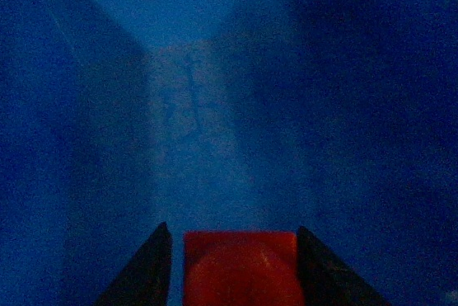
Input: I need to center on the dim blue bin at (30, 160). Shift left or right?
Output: Going by the photo, left.
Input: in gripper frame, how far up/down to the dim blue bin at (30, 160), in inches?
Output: In the gripper's frame, the vertical correction needed to align with the dim blue bin at (30, 160) is 2.2 in down.
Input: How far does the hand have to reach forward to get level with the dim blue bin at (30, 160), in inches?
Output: The dim blue bin at (30, 160) is 5.3 in ahead.
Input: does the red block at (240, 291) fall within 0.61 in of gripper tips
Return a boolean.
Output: False
